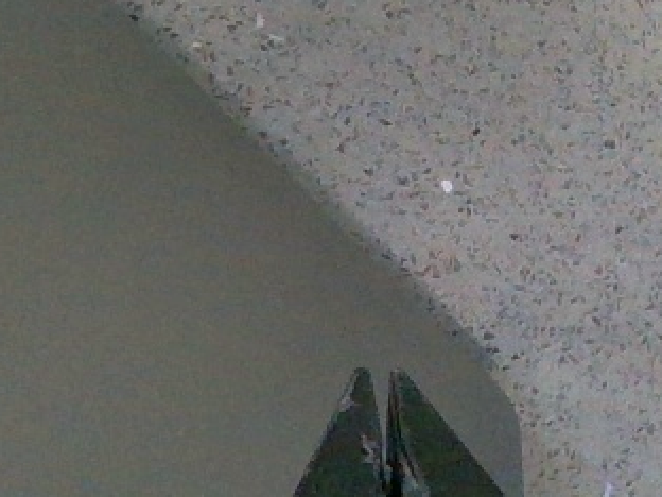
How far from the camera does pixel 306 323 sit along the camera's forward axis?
8.92 inches

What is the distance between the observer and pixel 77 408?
20.4cm

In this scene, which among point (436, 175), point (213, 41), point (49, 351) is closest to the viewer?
point (49, 351)

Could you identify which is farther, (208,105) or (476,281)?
(476,281)

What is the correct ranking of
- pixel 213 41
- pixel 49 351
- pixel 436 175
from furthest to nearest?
pixel 436 175
pixel 213 41
pixel 49 351

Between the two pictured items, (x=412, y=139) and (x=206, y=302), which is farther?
(x=412, y=139)

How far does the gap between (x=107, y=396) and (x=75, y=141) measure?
0.06 m

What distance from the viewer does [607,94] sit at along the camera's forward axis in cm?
27.5

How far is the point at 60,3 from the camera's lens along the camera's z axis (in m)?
0.21

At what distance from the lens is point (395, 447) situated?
3.34 inches

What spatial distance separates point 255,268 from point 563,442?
0.11m

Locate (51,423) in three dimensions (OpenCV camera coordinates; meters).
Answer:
(-0.067, 0.042, 0.202)

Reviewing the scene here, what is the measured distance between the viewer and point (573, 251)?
0.27 metres

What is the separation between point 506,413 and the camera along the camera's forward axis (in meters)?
0.25

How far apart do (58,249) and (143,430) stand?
49 mm

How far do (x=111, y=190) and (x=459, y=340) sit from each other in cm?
10.9

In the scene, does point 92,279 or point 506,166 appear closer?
point 92,279

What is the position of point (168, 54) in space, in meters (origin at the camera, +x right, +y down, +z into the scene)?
(-0.044, -0.053, 0.225)

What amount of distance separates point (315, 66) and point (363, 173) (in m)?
0.03

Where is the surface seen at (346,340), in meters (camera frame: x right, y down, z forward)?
(0.004, 0.025, 0.230)

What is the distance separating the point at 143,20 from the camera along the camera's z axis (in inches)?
8.80

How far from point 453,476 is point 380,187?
0.557ft

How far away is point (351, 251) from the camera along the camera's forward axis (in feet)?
0.77
